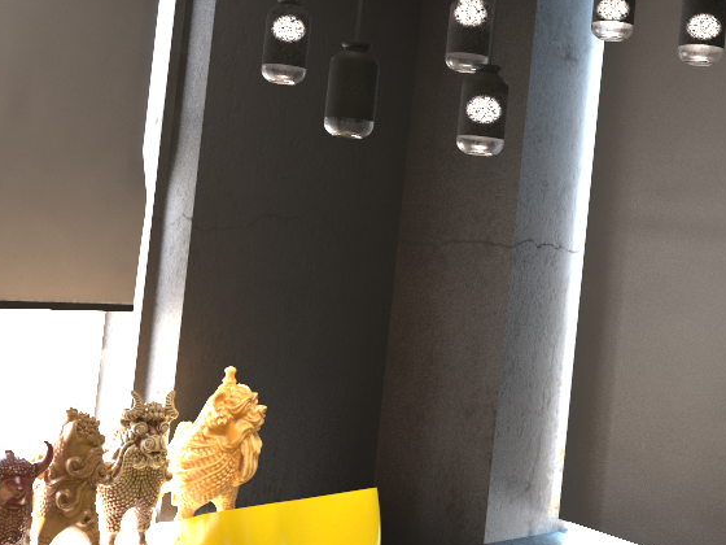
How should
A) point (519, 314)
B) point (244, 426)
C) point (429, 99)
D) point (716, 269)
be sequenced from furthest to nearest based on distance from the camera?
point (429, 99), point (519, 314), point (716, 269), point (244, 426)

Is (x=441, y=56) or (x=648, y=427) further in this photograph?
(x=441, y=56)

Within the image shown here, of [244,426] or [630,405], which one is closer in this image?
[244,426]

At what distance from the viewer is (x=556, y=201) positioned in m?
4.85

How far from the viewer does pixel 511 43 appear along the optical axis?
15.5 ft

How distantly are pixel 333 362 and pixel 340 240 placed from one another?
1.74 ft

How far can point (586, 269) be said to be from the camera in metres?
4.94

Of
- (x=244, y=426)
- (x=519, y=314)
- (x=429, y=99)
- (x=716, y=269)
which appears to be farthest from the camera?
(x=429, y=99)

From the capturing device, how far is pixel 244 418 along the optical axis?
4.13 m

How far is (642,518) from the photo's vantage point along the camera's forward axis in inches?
185

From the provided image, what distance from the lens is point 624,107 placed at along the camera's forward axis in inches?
190

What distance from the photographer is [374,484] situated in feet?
17.2

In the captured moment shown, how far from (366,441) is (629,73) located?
199cm

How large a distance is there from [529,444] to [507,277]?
0.73 meters

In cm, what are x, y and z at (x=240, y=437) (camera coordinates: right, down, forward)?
(-43, 58, 409)

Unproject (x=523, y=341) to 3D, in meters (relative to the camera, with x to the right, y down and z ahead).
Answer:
(0.67, 0.29, 4.79)

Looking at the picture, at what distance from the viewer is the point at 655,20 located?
4.71m

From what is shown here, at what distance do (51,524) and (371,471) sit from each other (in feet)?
5.91

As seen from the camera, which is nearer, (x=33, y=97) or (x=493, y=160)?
(x=33, y=97)

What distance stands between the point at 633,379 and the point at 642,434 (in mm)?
220

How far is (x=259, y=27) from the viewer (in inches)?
180

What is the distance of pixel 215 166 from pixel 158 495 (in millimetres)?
1271

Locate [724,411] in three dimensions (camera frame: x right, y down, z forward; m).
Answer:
(1.38, 0.53, 4.43)
